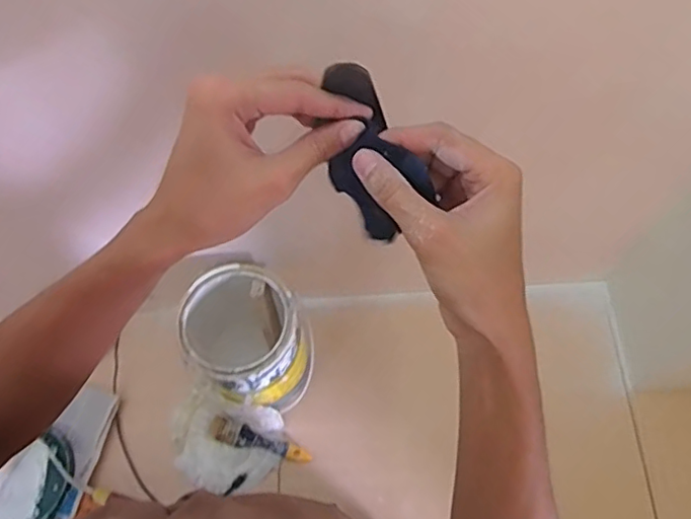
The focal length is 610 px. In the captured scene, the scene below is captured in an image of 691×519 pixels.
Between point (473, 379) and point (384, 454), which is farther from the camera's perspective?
point (384, 454)

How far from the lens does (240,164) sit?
321 mm

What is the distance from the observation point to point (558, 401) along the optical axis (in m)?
1.09

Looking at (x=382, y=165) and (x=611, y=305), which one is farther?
(x=611, y=305)

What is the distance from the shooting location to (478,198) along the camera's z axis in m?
0.34

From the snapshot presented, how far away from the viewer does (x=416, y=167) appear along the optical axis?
35.1 centimetres

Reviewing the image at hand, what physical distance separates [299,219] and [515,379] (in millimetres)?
830

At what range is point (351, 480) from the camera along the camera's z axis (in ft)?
3.34

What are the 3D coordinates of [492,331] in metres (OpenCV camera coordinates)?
(0.082, 0.040, 0.337)

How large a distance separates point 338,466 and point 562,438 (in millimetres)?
400

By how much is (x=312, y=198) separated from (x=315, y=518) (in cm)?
67.3

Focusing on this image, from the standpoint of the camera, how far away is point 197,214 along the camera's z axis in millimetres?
333

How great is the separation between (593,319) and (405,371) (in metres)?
0.34

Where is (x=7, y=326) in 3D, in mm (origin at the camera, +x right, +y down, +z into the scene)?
(-223, 44, 401)

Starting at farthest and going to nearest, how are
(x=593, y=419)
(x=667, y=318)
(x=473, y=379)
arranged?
(x=593, y=419)
(x=667, y=318)
(x=473, y=379)

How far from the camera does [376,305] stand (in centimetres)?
109.5

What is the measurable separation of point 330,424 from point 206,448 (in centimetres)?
21.5

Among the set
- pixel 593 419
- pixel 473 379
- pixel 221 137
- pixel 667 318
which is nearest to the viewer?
pixel 221 137

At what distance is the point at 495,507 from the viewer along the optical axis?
0.38 metres

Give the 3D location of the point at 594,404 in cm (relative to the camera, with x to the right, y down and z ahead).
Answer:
(43.2, 25.2, 105.5)

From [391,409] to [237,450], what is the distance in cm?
26.7

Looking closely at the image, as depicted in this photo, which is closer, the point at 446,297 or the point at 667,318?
the point at 446,297

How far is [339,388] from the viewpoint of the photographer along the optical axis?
108.1 cm
